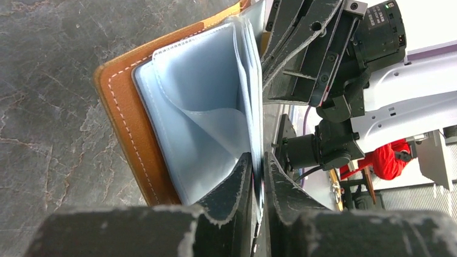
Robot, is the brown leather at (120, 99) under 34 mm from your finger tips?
No
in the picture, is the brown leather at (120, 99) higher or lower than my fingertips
Higher
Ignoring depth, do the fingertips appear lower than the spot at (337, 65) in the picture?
Yes
